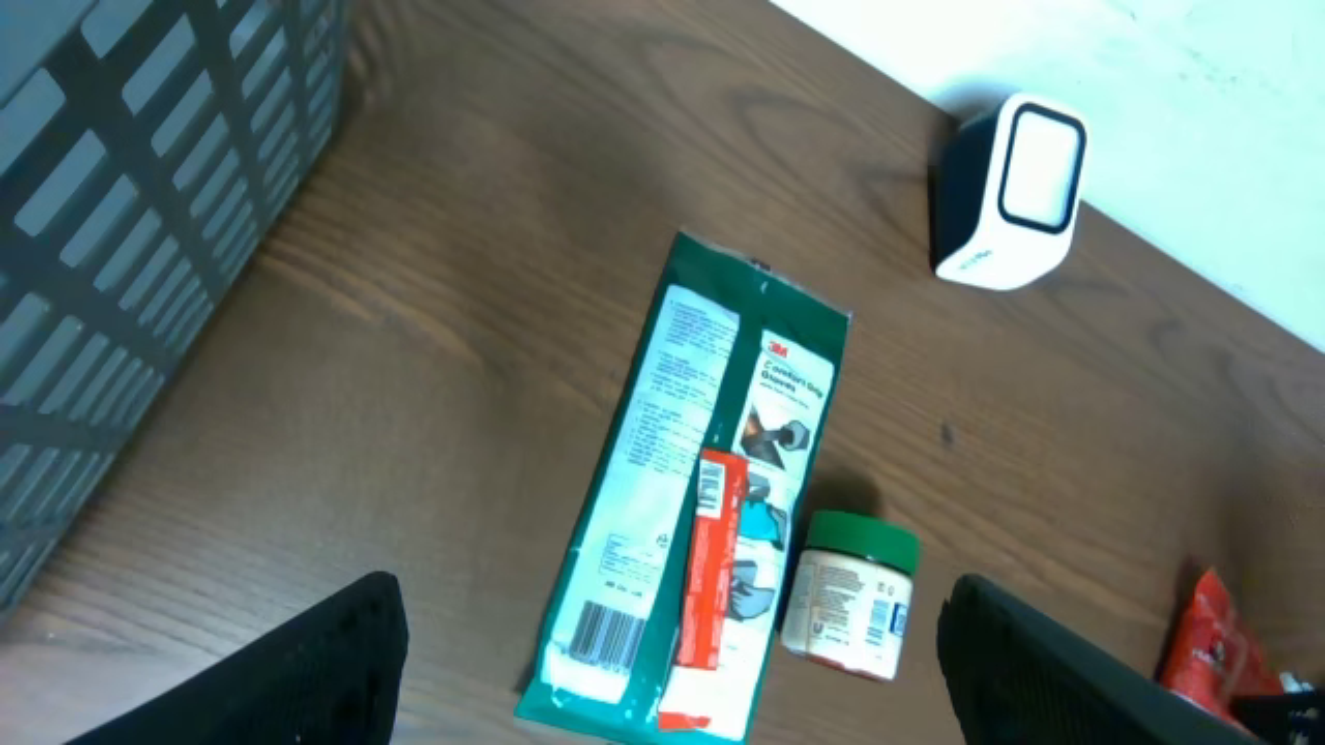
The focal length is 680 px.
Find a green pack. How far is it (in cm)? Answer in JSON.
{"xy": [738, 352], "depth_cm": 43.2}
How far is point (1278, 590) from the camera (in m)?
0.60
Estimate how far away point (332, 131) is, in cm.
38.0
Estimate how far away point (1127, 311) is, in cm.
59.7
